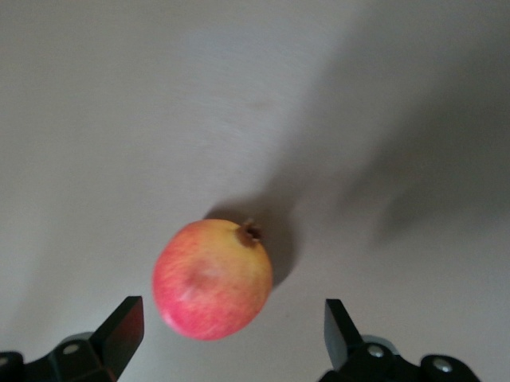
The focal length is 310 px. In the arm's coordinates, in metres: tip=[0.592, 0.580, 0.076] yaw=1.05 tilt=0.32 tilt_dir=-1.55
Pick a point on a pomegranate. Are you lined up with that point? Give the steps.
Pomegranate: pixel (213, 278)
Where the gripper would land: (244, 289)
Error right in the picture ≈ -0.016 m
Error up in the picture ≈ 0.008 m
Picture right, in the arm's axes = (cos(yaw), sin(yaw)) = (cos(1.05), sin(1.05)) = (0.498, 0.867)
Picture up, in the arm's axes = (-sin(yaw), cos(yaw)) = (-0.867, 0.498)
Move = error right * picture right + error up * picture up = -0.016 * (0.498, 0.867) + 0.008 * (-0.867, 0.498) = (-0.015, -0.010) m
Goal = tip + move = (0.592, 0.580) + (-0.015, -0.010) = (0.577, 0.570) m
Distance to move = sqrt((-0.015)^2 + (-0.010)^2) = 0.018 m
Lined up (within 0.02 m)? 0.018 < 0.02, so yes
